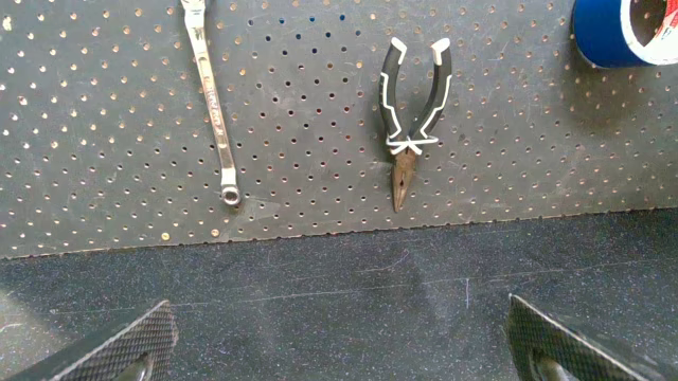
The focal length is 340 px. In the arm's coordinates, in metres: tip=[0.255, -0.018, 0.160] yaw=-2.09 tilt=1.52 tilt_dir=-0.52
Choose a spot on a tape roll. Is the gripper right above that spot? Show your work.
Tape roll: at (625, 28)
Spot straight below the gripper: below the image
Gap right in the image ≈ 0.212 m
Gap up in the image ≈ 0.238 m
Image right, in the arm's axes = (cos(yaw), sin(yaw)) = (cos(-2.09), sin(-2.09)) = (-0.496, -0.868)
Image up, in the arm's axes = (-sin(yaw), cos(yaw)) = (0.868, -0.496)
Move = gap right × image right + gap up × image up = 0.212 × (-0.496, -0.868) + 0.238 × (0.868, -0.496) = (0.101, -0.302) m
New position = tip + move = (0.255, -0.018) + (0.101, -0.302) = (0.356, -0.320) m
Distance to move = √(0.101² + (-0.302)²) = 0.318 m
Lined up (within 0.02 m)? 0.318 ≥ 0.02, so no
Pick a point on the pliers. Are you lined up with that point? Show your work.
Pliers: at (404, 142)
Spot straight below the gripper: below the image
Gap right in the image ≈ 0.049 m
Gap up in the image ≈ 0.230 m
Image right, in the arm's axes = (cos(yaw), sin(yaw)) = (cos(-2.09), sin(-2.09)) = (-0.496, -0.868)
Image up, in the arm's axes = (-sin(yaw), cos(yaw)) = (0.868, -0.496)
Move = gap right × image right + gap up × image up = 0.049 × (-0.496, -0.868) + 0.230 × (0.868, -0.496) = (0.175, -0.157) m
New position = tip + move = (0.255, -0.018) + (0.175, -0.157) = (0.430, -0.175) m
Distance to move = √(0.175² + (-0.157)²) = 0.235 m
Lined up (within 0.02 m)? 0.235 ≥ 0.02, so no
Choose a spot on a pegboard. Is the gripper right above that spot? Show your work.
Pegboard: at (556, 131)
Spot straight below the gripper: below the image
Gap right in the image ≈ 0.204 m
Gap up in the image ≈ 0.271 m
Image right, in the arm's axes = (cos(yaw), sin(yaw)) = (cos(-2.09), sin(-2.09)) = (-0.496, -0.868)
Image up, in the arm's axes = (-sin(yaw), cos(yaw)) = (0.868, -0.496)
Move = gap right × image right + gap up × image up = 0.204 × (-0.496, -0.868) + 0.271 × (0.868, -0.496) = (0.134, -0.311) m
New position = tip + move = (0.255, -0.018) + (0.134, -0.311) = (0.389, -0.329) m
Distance to move = √(0.134² + (-0.311)²) = 0.339 m
Lined up (within 0.02 m)? 0.339 ≥ 0.02, so no
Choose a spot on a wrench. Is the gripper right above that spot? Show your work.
Wrench: at (229, 184)
Spot straight below the gripper: below the image
Gap right in the image ≈ -0.118 m
Gap up in the image ≈ 0.222 m
Image right, in the arm's axes = (cos(yaw), sin(yaw)) = (cos(-2.09), sin(-2.09)) = (-0.496, -0.868)
Image up, in the arm's axes = (-sin(yaw), cos(yaw)) = (0.868, -0.496)
Move = gap right × image right + gap up × image up = -0.118 × (-0.496, -0.868) + 0.222 × (0.868, -0.496) = (0.251, -0.008) m
New position = tip + move = (0.255, -0.018) + (0.251, -0.008) = (0.506, -0.026) m
Distance to move = √(0.251² + (-0.008)²) = 0.251 m
Lined up (within 0.02 m)? 0.251 ≥ 0.02, so no
